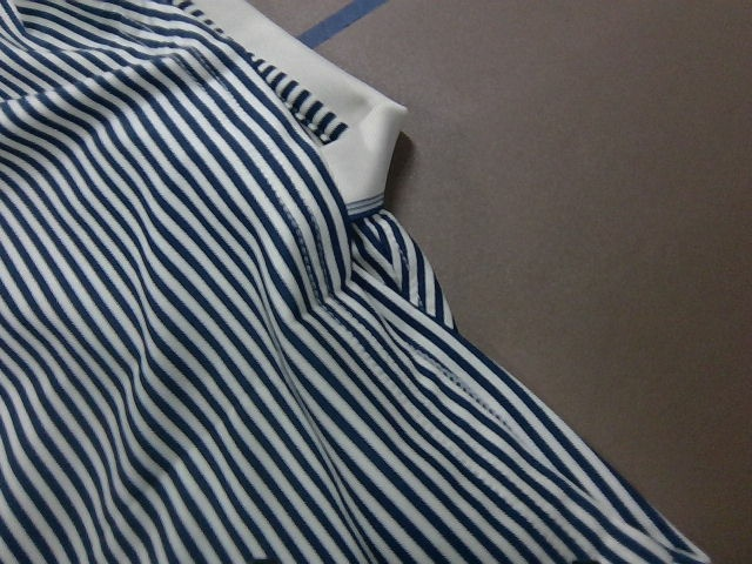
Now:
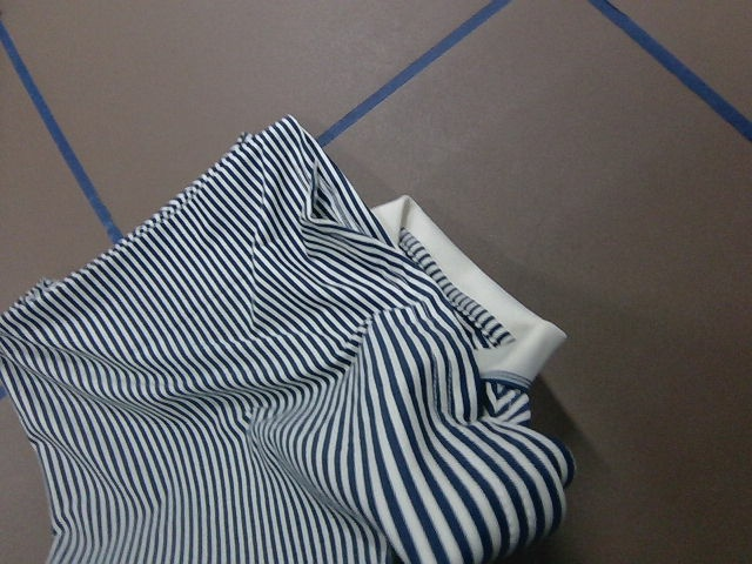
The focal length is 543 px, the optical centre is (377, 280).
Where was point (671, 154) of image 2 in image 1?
out of view
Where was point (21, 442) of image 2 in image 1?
out of view
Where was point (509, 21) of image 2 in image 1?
out of view
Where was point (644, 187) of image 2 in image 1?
out of view
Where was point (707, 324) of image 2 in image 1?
out of view
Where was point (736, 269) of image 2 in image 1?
out of view
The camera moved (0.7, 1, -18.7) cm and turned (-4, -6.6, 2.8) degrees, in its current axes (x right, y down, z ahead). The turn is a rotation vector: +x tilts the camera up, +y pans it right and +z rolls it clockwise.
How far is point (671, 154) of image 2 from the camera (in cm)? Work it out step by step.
Match in image 1: out of view, so can't triangulate
Estimated depth ~ 35.7 cm
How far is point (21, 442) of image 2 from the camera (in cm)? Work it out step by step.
Match in image 1: out of view, so can't triangulate
Estimated depth ~ 41.2 cm
